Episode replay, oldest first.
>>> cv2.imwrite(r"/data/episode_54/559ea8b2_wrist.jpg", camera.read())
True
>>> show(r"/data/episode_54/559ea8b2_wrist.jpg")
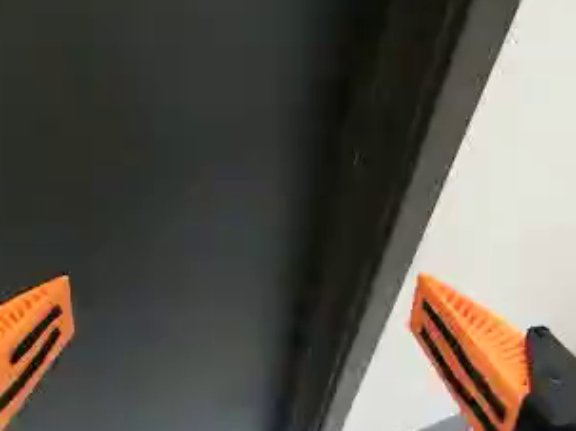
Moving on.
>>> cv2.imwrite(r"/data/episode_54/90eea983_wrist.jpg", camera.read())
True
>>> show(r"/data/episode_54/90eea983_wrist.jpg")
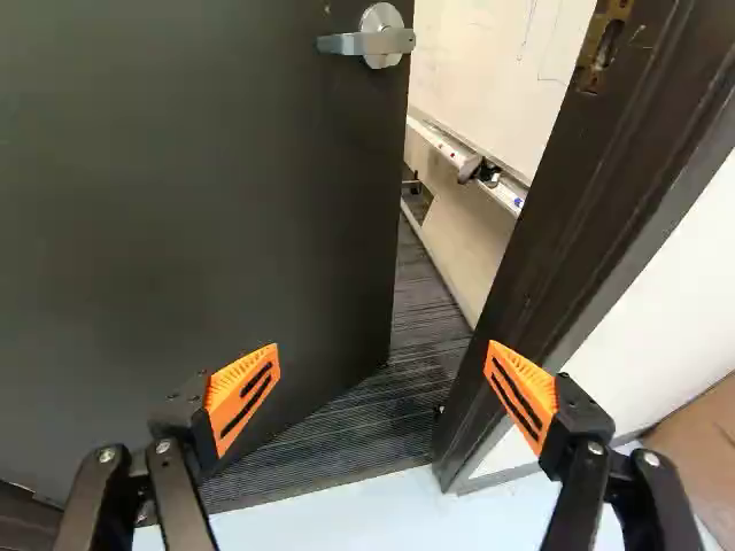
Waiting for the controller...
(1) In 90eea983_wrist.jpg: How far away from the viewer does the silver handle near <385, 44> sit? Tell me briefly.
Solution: Estimated at 394 millimetres.
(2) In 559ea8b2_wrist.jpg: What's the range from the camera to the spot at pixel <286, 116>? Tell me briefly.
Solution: That's 363 millimetres.
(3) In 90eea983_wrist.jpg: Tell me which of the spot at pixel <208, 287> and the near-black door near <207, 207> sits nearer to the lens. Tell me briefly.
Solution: The near-black door near <207, 207>.
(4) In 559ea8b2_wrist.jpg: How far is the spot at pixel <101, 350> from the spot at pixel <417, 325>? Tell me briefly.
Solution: Around 381 millimetres, point to point.
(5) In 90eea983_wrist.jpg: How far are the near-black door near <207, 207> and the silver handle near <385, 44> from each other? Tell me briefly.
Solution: Close to 357 millimetres.
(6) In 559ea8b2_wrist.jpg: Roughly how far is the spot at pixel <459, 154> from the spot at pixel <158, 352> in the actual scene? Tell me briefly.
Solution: About 373 millimetres.
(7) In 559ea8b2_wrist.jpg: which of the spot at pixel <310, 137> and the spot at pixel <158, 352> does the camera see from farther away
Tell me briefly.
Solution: Probably the spot at pixel <158, 352>.
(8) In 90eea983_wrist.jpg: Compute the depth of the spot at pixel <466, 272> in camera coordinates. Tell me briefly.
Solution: Looks like 1280 millimetres.
